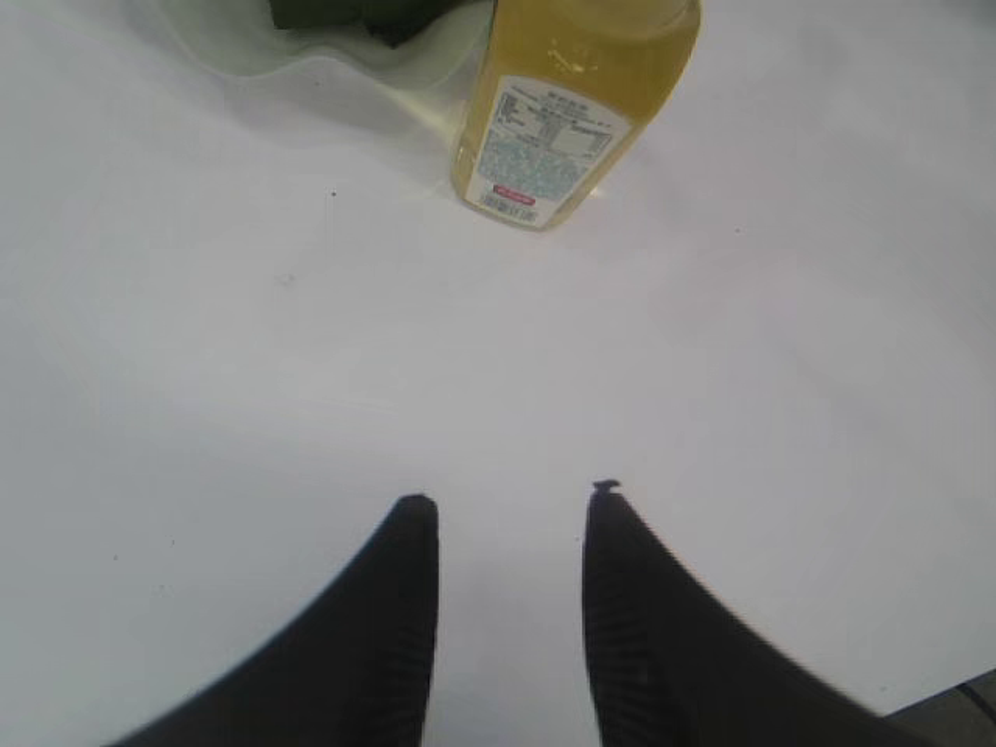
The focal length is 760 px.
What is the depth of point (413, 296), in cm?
33.6
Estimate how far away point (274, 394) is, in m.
0.320
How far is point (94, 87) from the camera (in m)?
0.322
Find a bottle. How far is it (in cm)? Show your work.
Location: (579, 73)
Edge pixels: (477, 77), (647, 123)
Span in the image = sqrt((647 - 477)^2 + (123 - 77)^2) = 176 px
True span: about 5.6 cm
Distance from the camera = focal length * true span / span in the image = 760 * 5.6 / 176 = 24.2 cm
